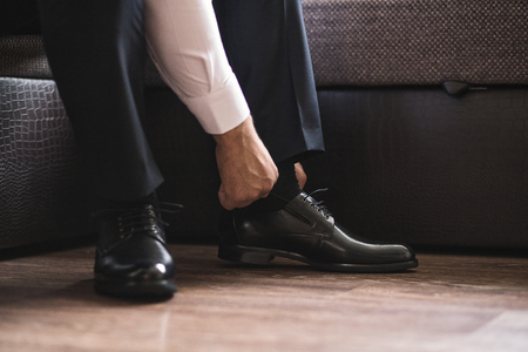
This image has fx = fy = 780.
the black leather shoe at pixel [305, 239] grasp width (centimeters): 9.3
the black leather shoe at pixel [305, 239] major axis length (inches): 11.8
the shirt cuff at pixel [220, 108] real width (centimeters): 7.0
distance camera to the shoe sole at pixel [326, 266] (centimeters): 116.8
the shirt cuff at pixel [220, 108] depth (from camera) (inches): 41.7
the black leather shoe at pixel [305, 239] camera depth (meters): 1.179
